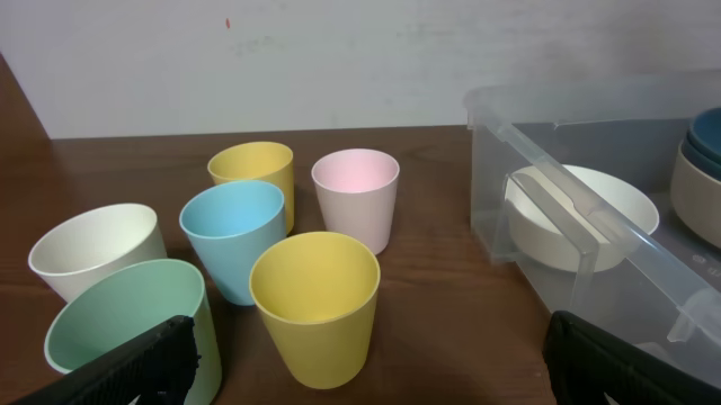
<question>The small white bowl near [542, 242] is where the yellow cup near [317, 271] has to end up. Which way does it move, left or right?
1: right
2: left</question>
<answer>1</answer>
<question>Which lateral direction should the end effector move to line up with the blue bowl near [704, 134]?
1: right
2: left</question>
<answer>1</answer>
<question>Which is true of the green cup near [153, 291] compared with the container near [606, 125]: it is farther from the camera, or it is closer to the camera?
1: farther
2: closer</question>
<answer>2</answer>
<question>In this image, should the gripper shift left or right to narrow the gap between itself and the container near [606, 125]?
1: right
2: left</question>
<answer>1</answer>
